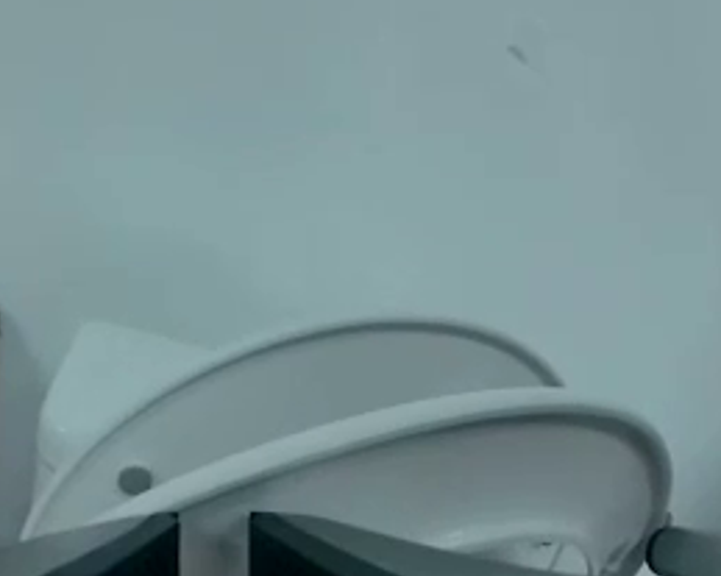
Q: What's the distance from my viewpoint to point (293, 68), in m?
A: Along the camera's viewing axis, point (293, 68) is 0.325 m out.
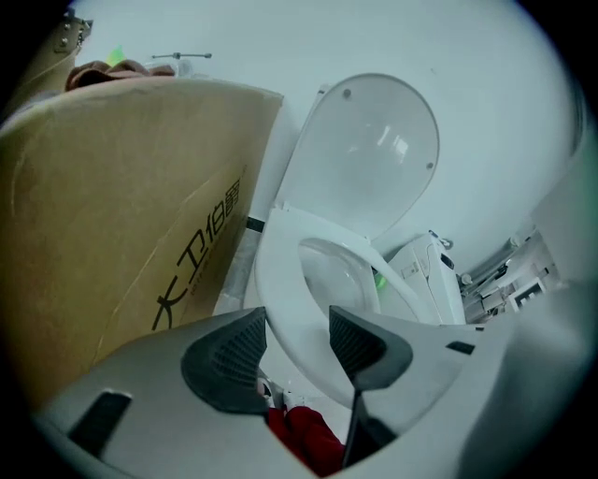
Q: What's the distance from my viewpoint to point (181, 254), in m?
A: Along the camera's viewing axis, point (181, 254) is 0.163 m out.
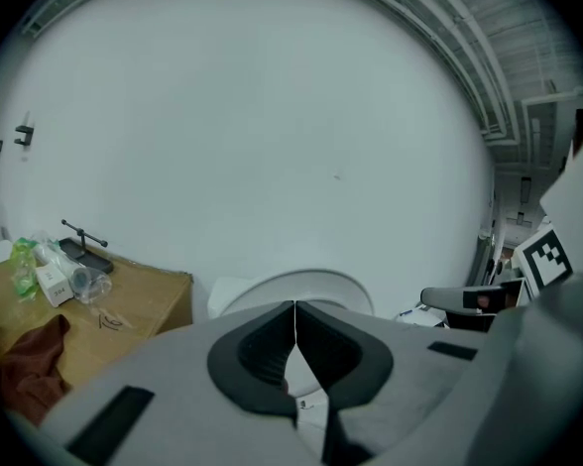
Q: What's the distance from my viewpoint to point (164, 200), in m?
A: Along the camera's viewing axis, point (164, 200) is 0.344 m out.
